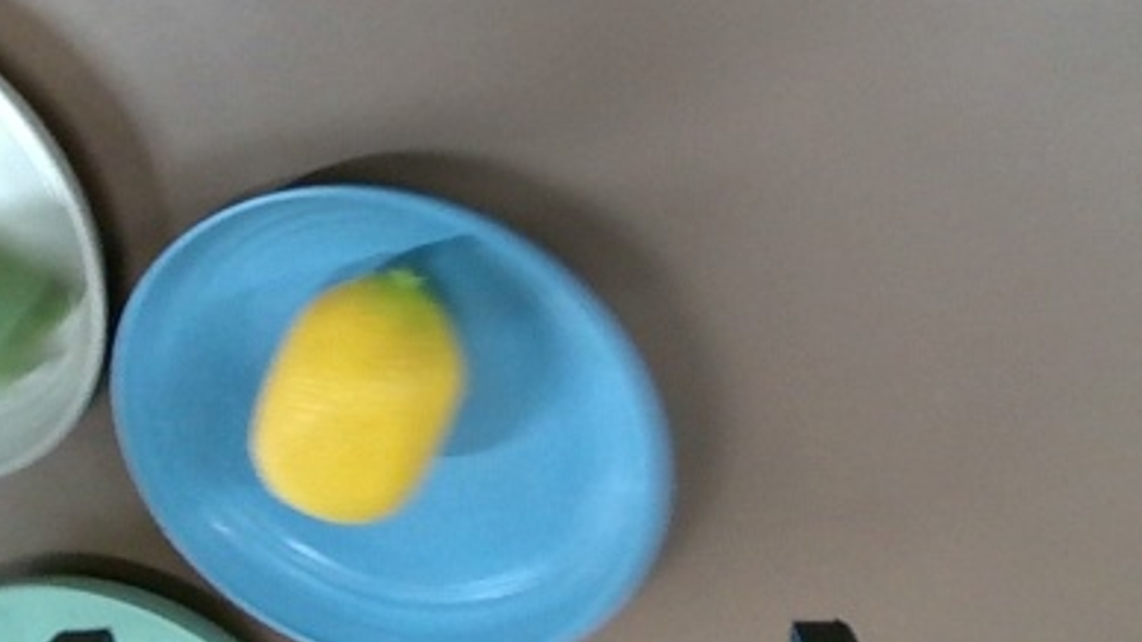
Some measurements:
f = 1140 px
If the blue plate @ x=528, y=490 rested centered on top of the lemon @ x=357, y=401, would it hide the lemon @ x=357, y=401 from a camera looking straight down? yes
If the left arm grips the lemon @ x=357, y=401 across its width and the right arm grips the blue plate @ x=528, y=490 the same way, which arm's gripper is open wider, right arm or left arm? right arm
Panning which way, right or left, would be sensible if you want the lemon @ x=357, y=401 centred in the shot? left
